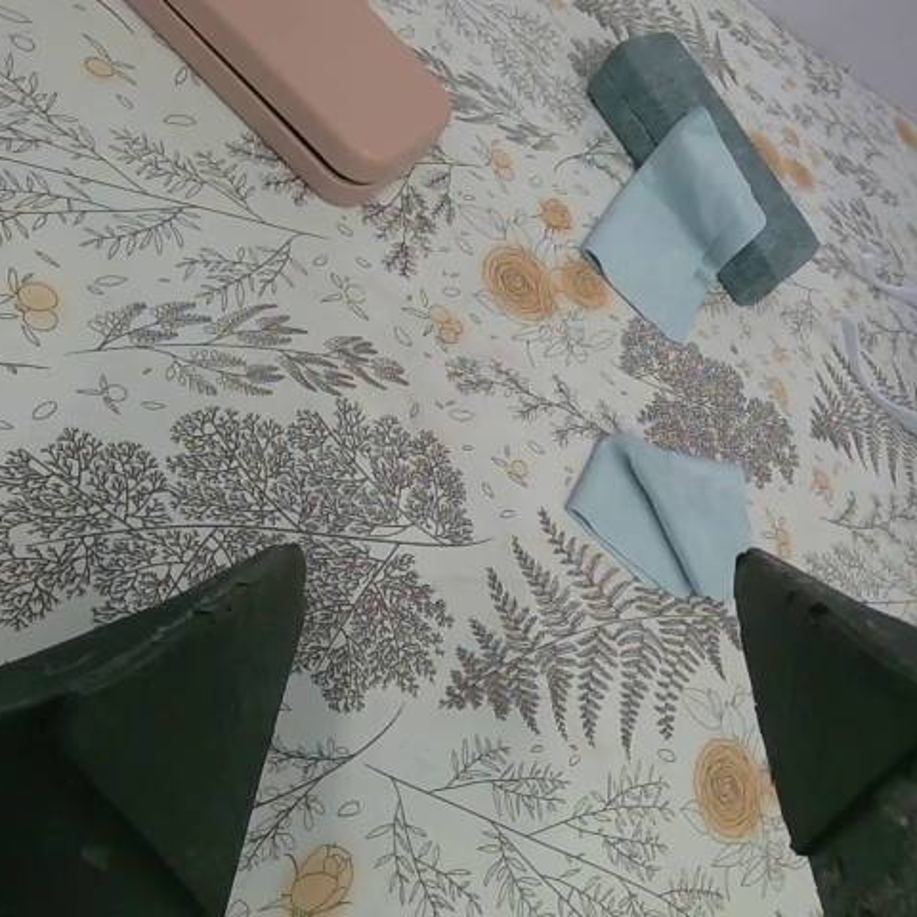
### Is the pink case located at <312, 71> on the left or right of the gripper as seen in the photo?
Left

### What's the distance between the gripper's fingertips and the light blue cloth located at <684, 214>?
Roughly 0.331 m

### Estimate how much forward motion is left before the fingertips draw even with the pink case.
Roughly 0.208 m

